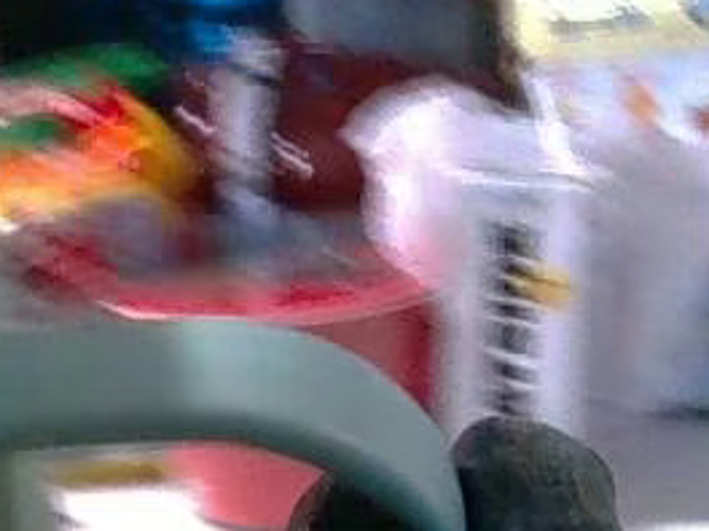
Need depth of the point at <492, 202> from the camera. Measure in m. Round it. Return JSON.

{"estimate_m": 0.34}

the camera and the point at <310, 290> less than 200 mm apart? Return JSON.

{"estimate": false}

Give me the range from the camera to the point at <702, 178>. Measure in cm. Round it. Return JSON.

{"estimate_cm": 38}

